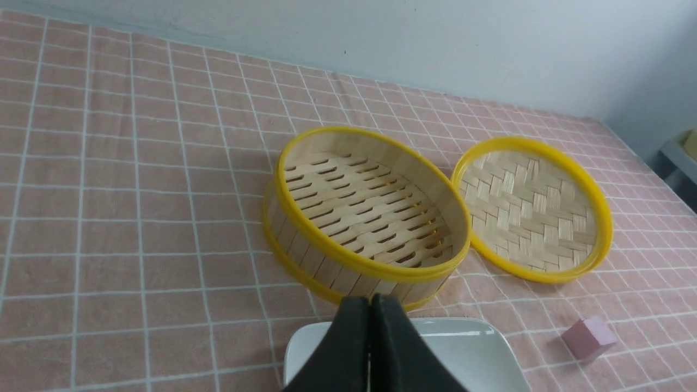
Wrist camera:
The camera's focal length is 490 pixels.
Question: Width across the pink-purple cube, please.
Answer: The pink-purple cube measures 4.9 cm across.

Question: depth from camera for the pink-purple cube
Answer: The pink-purple cube has a depth from the camera of 53.4 cm.

